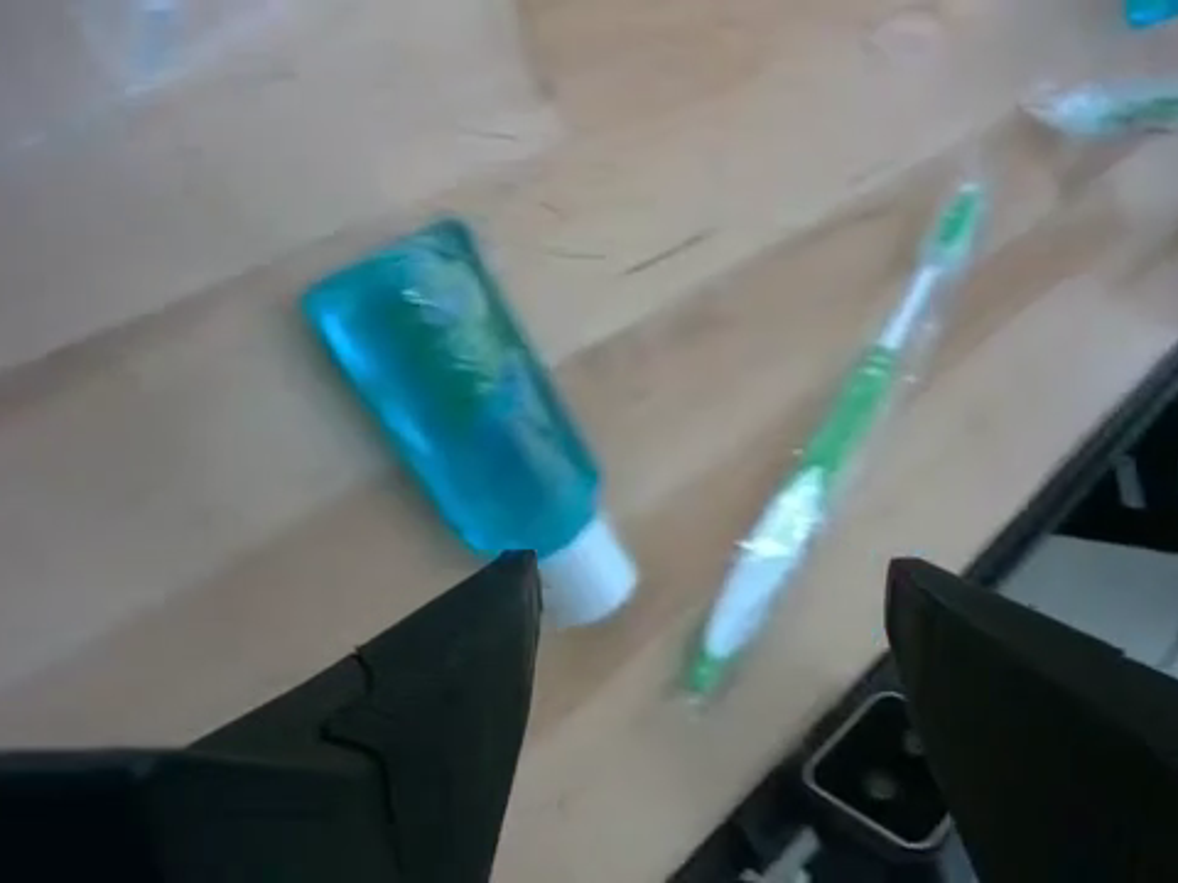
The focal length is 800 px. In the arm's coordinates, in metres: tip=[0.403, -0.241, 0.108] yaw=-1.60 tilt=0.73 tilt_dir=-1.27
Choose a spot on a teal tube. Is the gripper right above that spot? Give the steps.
Teal tube: pixel (457, 396)
Spot straight below the gripper: (467, 508)
Gap right in the picture ≈ -0.004 m
Gap up in the picture ≈ 0.023 m
Picture right, in the arm's axes = (cos(yaw), sin(yaw)) = (cos(-1.60), sin(-1.60)) = (-0.029, -1.000)
Picture up, in the arm's axes = (-sin(yaw), cos(yaw)) = (1.000, -0.029)
Move = gap right × picture right + gap up × picture up = -0.004 × (-0.029, -1.000) + 0.023 × (1.000, -0.029) = (0.023, 0.003) m
Target = tip + move = (0.403, -0.241) + (0.023, 0.003) = (0.426, -0.238) m
Length of the move = √(0.023² + 0.003²) = 0.023 m
Lined up (within 0.02 m)? 0.023 ≥ 0.02, so no
